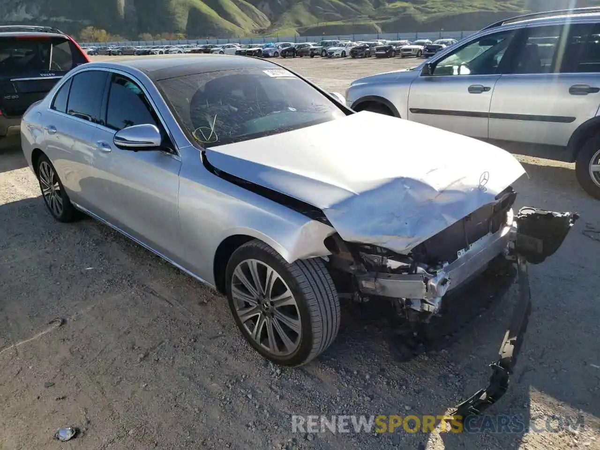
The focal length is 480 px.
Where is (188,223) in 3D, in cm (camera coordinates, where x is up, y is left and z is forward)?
(1, 72, 309)

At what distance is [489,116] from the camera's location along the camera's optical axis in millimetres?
5758

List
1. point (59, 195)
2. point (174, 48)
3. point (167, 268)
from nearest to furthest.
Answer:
1. point (167, 268)
2. point (59, 195)
3. point (174, 48)

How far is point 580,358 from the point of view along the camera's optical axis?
2.82m

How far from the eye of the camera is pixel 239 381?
2799 millimetres

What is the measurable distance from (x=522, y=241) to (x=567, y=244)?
1420mm

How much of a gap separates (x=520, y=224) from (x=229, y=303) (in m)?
1.96

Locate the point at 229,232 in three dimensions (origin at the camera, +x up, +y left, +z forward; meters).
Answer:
(-0.05, 0.41, 2.80)

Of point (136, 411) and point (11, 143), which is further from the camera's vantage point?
point (11, 143)

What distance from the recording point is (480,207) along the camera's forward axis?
273cm

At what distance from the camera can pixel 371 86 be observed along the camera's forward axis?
22.4ft

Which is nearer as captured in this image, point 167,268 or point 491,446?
point 491,446

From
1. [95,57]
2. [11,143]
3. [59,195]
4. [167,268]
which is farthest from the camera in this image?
[95,57]

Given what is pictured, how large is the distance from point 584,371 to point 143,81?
3.42 meters

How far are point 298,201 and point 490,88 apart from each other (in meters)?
4.13

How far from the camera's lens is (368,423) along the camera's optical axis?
247 centimetres

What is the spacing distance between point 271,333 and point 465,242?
1.25 m

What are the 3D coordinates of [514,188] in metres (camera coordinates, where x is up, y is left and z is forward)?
(0.28, -1.67, 3.71)

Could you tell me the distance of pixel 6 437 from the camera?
248cm

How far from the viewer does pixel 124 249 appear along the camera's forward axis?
447cm

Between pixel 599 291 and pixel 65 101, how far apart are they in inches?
191

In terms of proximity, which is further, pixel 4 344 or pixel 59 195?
pixel 59 195

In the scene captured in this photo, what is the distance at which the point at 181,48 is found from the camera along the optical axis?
6181 centimetres
